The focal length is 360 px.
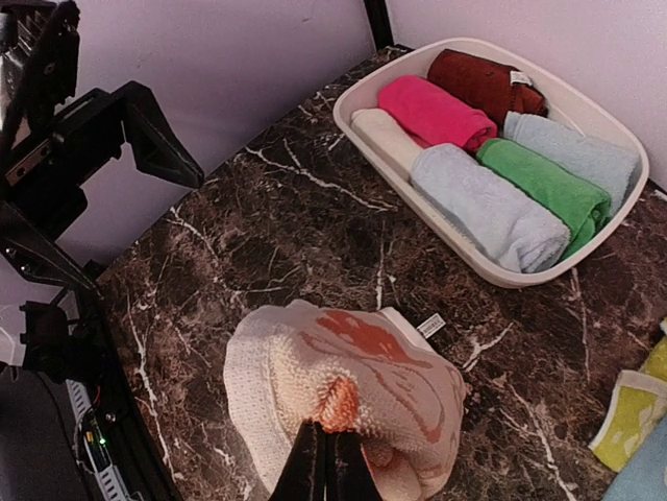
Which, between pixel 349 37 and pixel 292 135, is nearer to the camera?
pixel 292 135

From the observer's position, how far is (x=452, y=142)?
386 mm

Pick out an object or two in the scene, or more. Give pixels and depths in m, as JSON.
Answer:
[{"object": "cloth", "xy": [344, 381], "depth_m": 0.090}]

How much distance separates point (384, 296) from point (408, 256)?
0.06 m

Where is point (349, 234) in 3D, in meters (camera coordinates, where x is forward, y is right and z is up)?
(0.435, 0.032, 0.021)

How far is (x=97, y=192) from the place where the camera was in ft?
1.64

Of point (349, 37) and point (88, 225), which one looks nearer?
point (88, 225)

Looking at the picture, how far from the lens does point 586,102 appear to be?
33.2 centimetres

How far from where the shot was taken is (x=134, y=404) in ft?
1.32

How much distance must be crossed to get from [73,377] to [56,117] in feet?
1.23

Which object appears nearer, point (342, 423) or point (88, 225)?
point (342, 423)

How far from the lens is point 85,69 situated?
377mm

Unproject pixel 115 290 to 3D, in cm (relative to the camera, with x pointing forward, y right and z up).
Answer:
(51.0, -33.8, -6.4)

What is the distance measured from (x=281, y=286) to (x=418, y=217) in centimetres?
18.4

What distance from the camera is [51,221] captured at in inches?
7.28

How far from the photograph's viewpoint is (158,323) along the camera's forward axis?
455 millimetres

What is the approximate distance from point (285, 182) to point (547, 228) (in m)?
0.35

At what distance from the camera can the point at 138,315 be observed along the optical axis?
47.1 cm
